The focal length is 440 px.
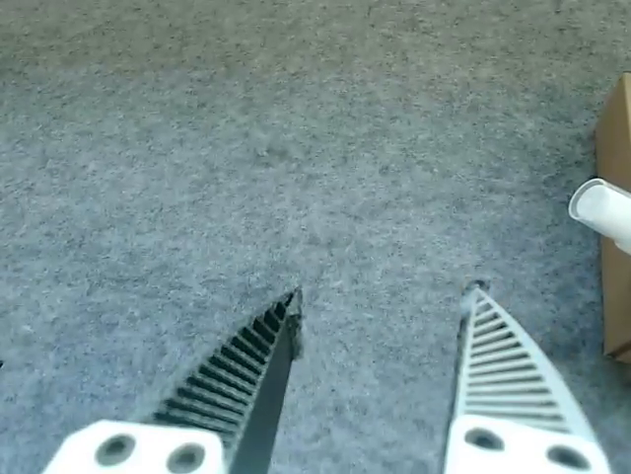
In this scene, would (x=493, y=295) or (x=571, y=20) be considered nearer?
(x=493, y=295)

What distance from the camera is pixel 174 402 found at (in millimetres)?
86

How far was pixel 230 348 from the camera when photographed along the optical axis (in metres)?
0.10

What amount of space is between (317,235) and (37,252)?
0.525 feet

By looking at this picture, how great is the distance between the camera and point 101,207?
269 mm

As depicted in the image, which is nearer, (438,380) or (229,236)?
(438,380)

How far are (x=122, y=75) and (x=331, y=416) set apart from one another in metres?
0.28

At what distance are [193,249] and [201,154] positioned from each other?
70mm

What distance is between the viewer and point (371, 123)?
0.29m

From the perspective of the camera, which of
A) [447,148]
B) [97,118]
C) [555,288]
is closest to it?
[555,288]

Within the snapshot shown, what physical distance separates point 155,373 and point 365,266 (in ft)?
0.38

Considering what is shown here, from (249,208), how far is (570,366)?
18.1cm

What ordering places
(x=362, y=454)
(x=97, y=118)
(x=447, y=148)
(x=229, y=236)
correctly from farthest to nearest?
(x=97, y=118) > (x=447, y=148) > (x=229, y=236) > (x=362, y=454)

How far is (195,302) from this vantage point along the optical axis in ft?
0.76

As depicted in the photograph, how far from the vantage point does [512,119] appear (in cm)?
28.3

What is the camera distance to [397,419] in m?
0.20

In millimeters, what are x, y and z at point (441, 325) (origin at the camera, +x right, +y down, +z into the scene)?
(61, 43, 216)

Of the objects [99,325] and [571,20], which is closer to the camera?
[99,325]

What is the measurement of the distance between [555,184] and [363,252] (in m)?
0.12

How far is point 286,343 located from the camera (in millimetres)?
117

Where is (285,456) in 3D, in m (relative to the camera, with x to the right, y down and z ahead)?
(-0.013, 0.094, 0.191)

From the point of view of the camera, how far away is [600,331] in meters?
0.21

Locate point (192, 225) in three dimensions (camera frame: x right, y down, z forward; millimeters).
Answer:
(-71, -6, 257)
